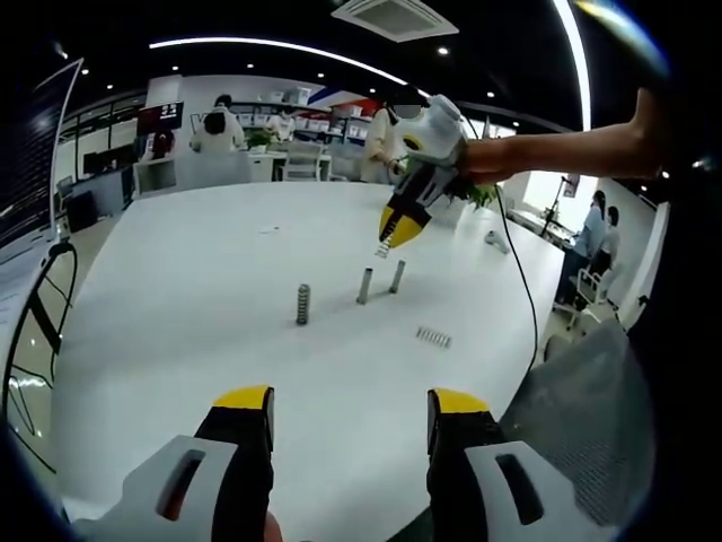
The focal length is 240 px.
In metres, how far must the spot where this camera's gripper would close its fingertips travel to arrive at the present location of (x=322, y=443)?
0.12

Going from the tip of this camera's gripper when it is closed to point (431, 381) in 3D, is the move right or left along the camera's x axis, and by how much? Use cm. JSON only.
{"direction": "right", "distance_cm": 9.0}

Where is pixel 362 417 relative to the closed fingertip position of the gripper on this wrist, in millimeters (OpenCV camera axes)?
(4, 78, 96)

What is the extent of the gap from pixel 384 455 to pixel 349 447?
34 millimetres

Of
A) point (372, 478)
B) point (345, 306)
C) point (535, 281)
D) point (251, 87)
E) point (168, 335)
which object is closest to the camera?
point (372, 478)

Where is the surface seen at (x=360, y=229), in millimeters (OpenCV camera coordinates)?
(16, -143, 656)

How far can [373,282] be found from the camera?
430 mm

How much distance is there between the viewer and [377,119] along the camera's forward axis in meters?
1.38

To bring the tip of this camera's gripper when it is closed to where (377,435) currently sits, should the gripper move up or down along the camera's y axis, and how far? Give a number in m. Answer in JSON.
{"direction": "down", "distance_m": 0.091}

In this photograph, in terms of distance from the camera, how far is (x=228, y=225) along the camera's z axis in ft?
1.79

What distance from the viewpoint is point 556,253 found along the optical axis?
114.6 centimetres

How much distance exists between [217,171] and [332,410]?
49.47 inches

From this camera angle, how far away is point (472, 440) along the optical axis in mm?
61

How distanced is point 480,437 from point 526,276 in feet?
2.54

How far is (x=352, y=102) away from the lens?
4754mm

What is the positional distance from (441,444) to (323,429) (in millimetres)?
164

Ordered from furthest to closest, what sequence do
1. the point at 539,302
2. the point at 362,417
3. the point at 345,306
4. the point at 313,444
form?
1. the point at 539,302
2. the point at 345,306
3. the point at 362,417
4. the point at 313,444

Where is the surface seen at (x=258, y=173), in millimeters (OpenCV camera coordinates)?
(-1167, -1311, 2529)

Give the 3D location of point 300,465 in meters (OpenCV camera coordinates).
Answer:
(-0.047, 0.160, 0.157)

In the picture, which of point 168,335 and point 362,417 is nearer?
point 362,417

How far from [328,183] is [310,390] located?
3.856 ft

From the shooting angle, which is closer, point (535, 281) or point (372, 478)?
point (372, 478)

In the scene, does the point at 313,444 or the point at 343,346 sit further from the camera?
the point at 343,346

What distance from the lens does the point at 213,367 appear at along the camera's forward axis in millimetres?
221

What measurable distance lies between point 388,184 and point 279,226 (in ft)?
3.94

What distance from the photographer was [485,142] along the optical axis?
24.0cm

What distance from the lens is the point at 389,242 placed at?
0.31 meters
